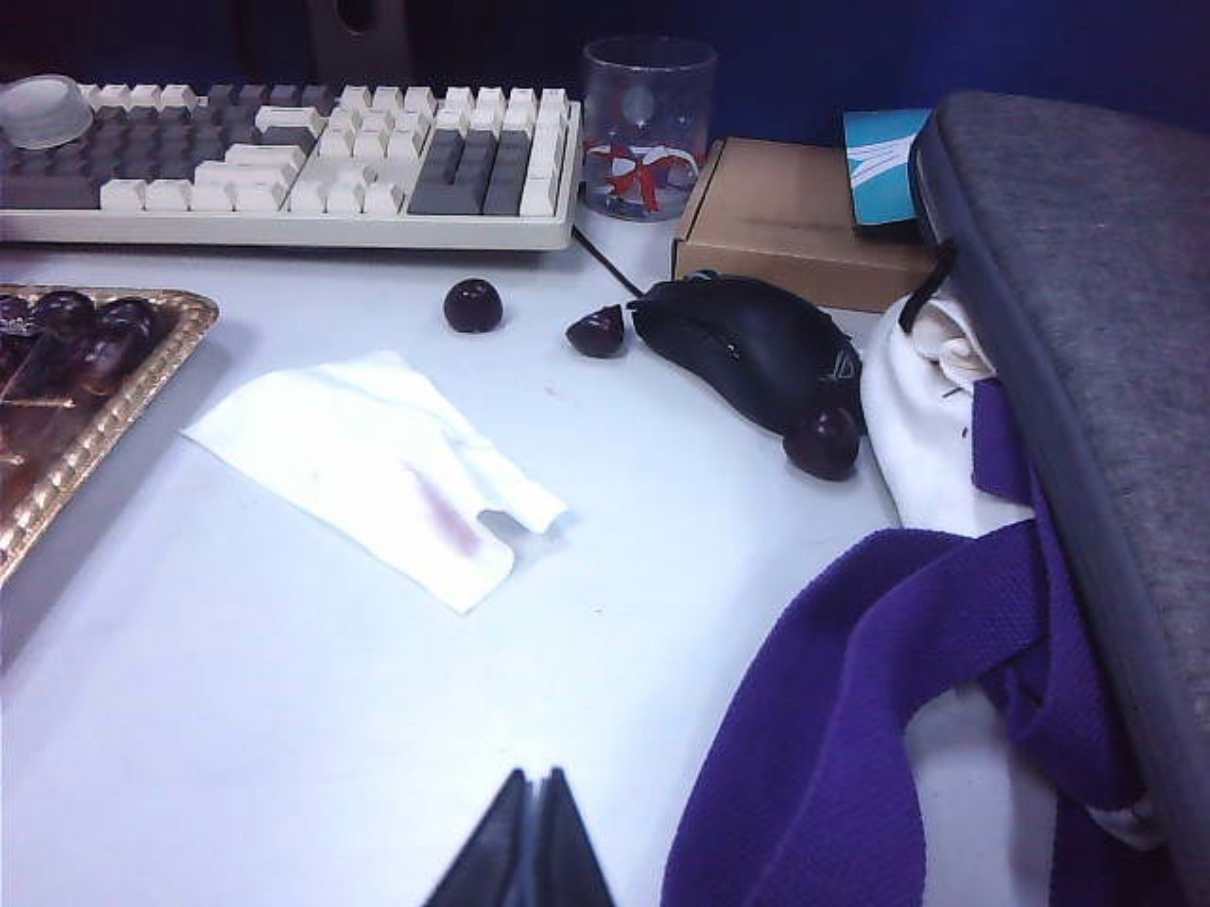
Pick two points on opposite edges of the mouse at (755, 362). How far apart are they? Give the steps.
True size ≈ 5.7 cm
Edge pixels: (727, 400), (803, 298)
Size in the image = √((803 − 727)² + (400 − 298)²) = 127 px
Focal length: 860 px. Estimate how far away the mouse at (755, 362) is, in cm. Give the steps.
Depth = focal length × true size ÷ size in the image = 860 × 5.7 ÷ 127 = 38.6 cm
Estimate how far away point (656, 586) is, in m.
0.29
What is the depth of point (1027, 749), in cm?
20.3
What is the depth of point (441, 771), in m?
0.24
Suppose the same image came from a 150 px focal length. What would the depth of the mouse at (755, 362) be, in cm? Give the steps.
Depth = focal length × true size ÷ size in the image = 150 × 5.7 ÷ 127 = 6.7 cm
